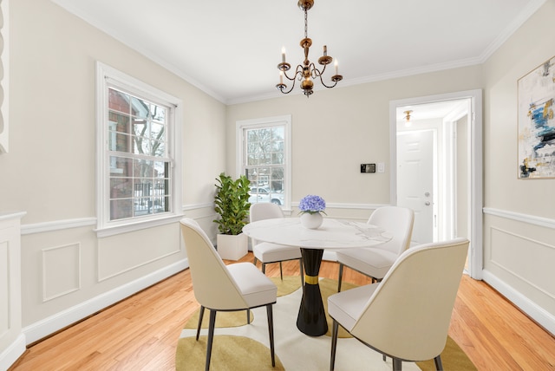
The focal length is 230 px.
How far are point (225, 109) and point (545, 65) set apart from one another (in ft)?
12.7

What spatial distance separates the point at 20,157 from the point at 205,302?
168 centimetres

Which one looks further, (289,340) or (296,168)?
(296,168)

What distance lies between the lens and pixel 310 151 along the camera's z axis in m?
3.64

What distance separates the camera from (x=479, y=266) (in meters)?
2.82

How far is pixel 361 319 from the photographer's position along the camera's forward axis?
107 centimetres

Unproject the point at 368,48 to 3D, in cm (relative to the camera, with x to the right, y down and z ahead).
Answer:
(103, -153, 261)

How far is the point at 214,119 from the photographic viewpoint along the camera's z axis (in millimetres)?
3863

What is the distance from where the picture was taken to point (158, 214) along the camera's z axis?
2.89 meters

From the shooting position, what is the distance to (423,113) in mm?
4082

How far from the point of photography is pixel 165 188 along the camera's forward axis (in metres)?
3.05

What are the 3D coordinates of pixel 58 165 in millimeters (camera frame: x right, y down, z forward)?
(-1766, -164, 1876)

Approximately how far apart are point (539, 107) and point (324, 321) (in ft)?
8.21

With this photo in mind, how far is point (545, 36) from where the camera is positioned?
1.89 metres

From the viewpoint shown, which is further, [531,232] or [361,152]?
[361,152]

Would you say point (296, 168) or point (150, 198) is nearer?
point (150, 198)

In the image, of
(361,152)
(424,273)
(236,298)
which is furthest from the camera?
(361,152)

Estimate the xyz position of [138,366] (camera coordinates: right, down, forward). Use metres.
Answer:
(-0.89, 1.16, 1.49)

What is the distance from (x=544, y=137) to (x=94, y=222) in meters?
3.94

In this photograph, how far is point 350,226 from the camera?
6.32 ft

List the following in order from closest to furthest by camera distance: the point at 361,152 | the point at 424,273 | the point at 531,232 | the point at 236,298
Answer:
the point at 424,273 → the point at 236,298 → the point at 531,232 → the point at 361,152

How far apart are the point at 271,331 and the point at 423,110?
410cm

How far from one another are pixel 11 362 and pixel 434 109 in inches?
213
